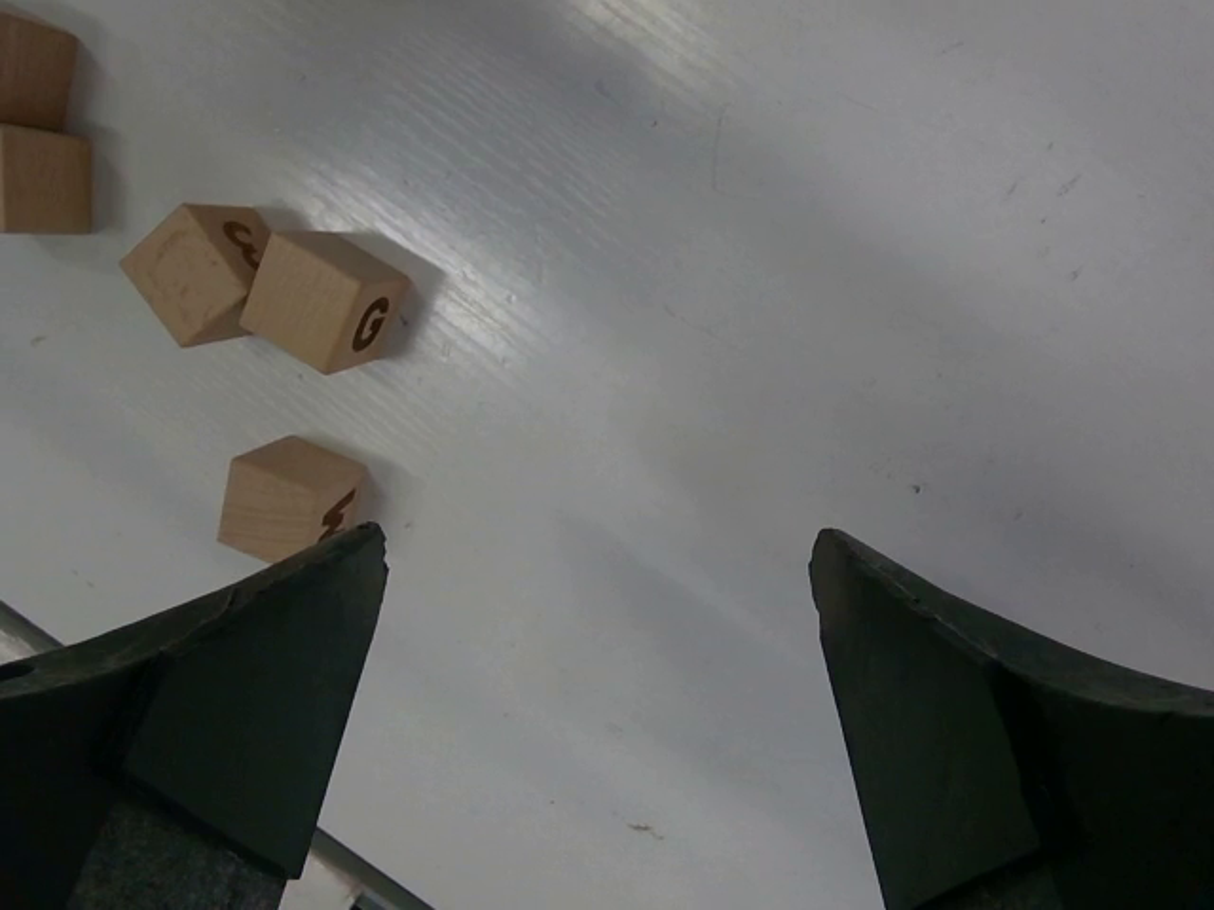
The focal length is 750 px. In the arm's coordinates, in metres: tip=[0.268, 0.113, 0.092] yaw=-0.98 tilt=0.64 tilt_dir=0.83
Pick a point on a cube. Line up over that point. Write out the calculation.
Cube: at (196, 264)
Going straight down, the gripper lands at: (655, 444)
Offset right in the picture ≈ -0.126 m
Offset up in the picture ≈ 0.054 m
Picture right, in the arm's axes = (cos(yaw), sin(yaw)) = (cos(-0.98), sin(-0.98)) = (0.557, -0.830)
Picture up, in the arm's axes = (-sin(yaw), cos(yaw)) = (0.830, 0.557)
Move = offset right × picture right + offset up × picture up = -0.126 × (0.557, -0.830) + 0.054 × (0.830, 0.557) = (-0.025, 0.135) m
Target = tip + move = (0.268, 0.113) + (-0.025, 0.135) = (0.243, 0.248) m
Distance to move = √((-0.025)² + 0.135²) = 0.137 m
Lined up already (within 0.02 m)? 0.137 ≥ 0.02, so no
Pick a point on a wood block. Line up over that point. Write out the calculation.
Wood block: at (327, 298)
Going straight down, the gripper lands at: (655, 444)
Offset right in the picture ≈ -0.087 m
Offset up in the picture ≈ 0.045 m
Picture right, in the arm's axes = (cos(yaw), sin(yaw)) = (cos(-0.98), sin(-0.98)) = (0.557, -0.830)
Picture up, in the arm's axes = (-sin(yaw), cos(yaw)) = (0.830, 0.557)
Move = offset right × picture right + offset up × picture up = -0.087 × (0.557, -0.830) + 0.045 × (0.830, 0.557) = (-0.011, 0.097) m
Target = tip + move = (0.268, 0.113) + (-0.011, 0.097) = (0.257, 0.210) m
Distance to move = √((-0.011)² + 0.097²) = 0.098 m
Lined up already (within 0.02 m)? 0.098 ≥ 0.02, so no
